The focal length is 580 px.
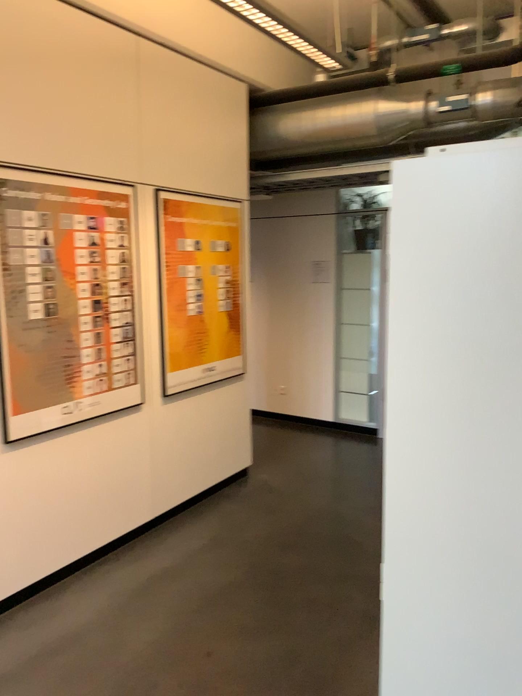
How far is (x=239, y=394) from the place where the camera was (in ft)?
14.7

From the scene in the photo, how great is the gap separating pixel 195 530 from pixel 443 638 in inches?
102

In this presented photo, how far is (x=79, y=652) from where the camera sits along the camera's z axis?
2.52m

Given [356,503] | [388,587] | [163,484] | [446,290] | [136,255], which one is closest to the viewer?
[446,290]

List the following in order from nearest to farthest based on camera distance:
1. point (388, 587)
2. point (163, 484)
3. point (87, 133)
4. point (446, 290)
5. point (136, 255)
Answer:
point (446, 290)
point (388, 587)
point (87, 133)
point (136, 255)
point (163, 484)

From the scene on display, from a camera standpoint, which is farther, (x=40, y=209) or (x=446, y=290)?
(x=40, y=209)

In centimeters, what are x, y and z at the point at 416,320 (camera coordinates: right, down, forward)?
(32, -4, 120)

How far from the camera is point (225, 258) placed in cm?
425

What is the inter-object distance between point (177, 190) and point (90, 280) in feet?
3.03

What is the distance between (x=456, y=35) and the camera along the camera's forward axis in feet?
13.0

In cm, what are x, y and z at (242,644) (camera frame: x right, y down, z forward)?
(-8, 134, 256)

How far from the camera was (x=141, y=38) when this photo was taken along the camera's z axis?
339 centimetres

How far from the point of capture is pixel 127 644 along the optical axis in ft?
8.45

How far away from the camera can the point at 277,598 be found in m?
2.92

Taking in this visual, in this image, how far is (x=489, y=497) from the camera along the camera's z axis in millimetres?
1160

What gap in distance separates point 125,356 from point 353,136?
230cm

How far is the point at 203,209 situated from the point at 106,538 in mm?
2186

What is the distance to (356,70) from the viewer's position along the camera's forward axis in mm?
4152

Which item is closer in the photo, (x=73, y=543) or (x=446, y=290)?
(x=446, y=290)

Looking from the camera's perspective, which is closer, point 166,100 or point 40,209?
point 40,209

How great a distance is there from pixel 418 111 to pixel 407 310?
10.3 feet

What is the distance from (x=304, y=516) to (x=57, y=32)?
3153mm

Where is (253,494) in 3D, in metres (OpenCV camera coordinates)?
(-0.05, 1.13, 4.23)
